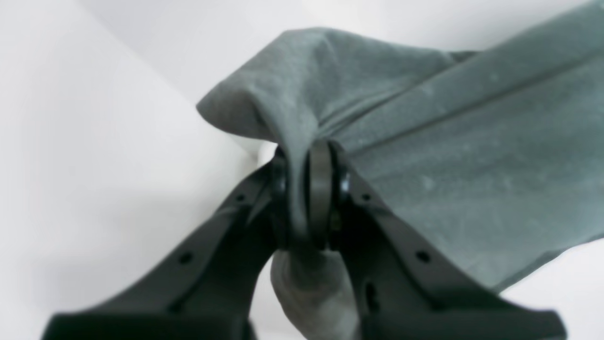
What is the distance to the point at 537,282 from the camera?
0.330 m

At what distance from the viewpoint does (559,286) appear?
31.9 centimetres
